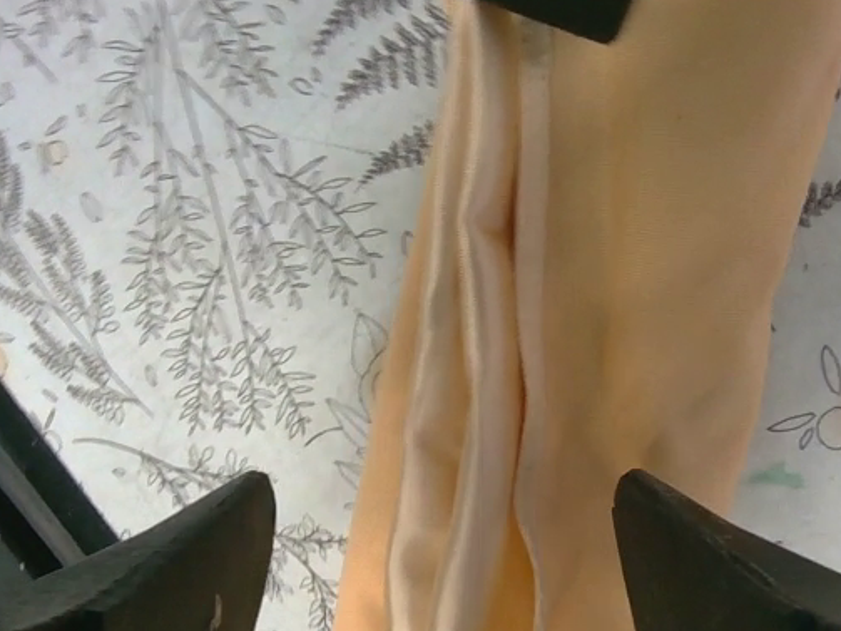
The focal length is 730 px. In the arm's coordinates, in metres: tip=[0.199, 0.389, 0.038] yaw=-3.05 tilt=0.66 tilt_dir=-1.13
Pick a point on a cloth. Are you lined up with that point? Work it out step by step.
Cloth: at (624, 159)
Spot straight below the gripper: (450, 477)
Offset right in the picture ≈ 0.033 m
Offset up in the picture ≈ 0.064 m
Picture right, in the arm's axes = (cos(yaw), sin(yaw)) = (cos(-3.05), sin(-3.05)) = (-0.996, -0.091)
Picture up, in the arm's axes = (-sin(yaw), cos(yaw)) = (0.091, -0.996)
Move = offset right * picture right + offset up * picture up = 0.033 * (-0.996, -0.091) + 0.064 * (0.091, -0.996) = (-0.027, -0.067) m
Goal = tip + move = (0.199, 0.389) + (-0.027, -0.067) = (0.172, 0.322) m
Length of the move = sqrt((-0.027)^2 + (-0.067)^2) = 0.072 m
Lined up (within 0.02 m)? 0.072 >= 0.02, so no
